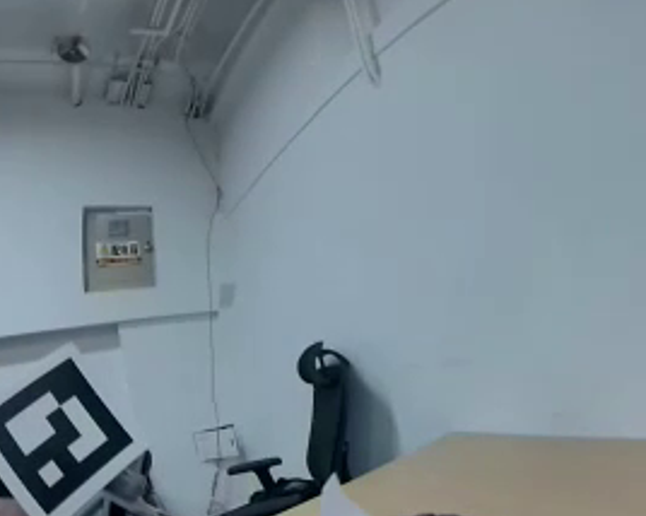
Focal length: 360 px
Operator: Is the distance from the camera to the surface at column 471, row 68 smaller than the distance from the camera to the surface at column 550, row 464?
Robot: No.
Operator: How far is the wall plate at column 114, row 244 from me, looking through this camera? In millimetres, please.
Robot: 2403 millimetres.
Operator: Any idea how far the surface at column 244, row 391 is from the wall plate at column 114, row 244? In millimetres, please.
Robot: 1277 millimetres.
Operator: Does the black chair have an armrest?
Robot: Yes, it does.
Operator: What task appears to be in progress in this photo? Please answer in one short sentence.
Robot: No manipulation task is clearly visible; the camera is simply viewing a room with a black-and-white square marker in the foreground.
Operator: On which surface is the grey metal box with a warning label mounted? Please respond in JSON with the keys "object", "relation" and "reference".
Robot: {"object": "grey metal box with a warning label", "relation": "on", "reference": "wall"}
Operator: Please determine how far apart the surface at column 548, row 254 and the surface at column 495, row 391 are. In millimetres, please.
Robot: 405 millimetres.
